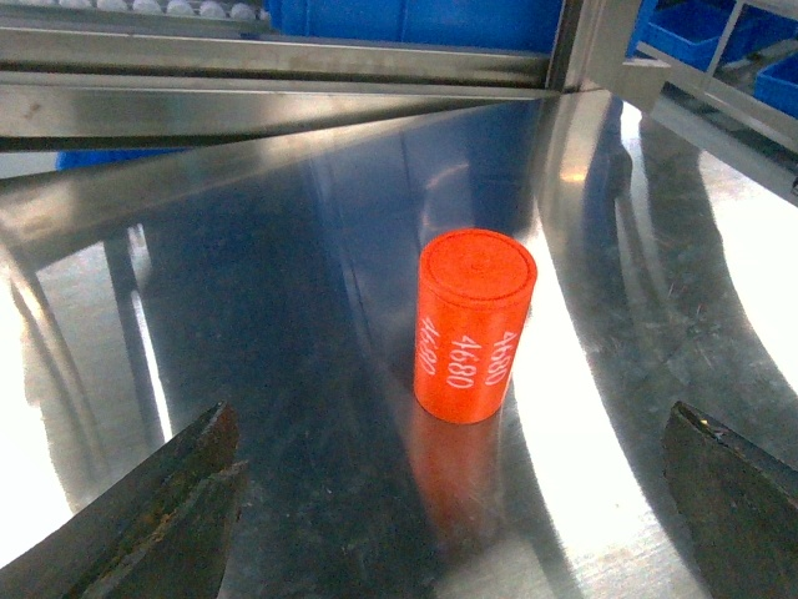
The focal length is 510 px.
(1) What's the minimum gripper opening that fits around the capacitor at (474,328)? A rough figure will do. Reply in plain English.
Solution: 4 cm wide.
(2) Please estimate the real-world length of the capacitor at (474,328), taking its longest visible dimension. A rough figure will do. Reply in plain English.
Solution: I make the capacitor at (474,328) about 9 cm.
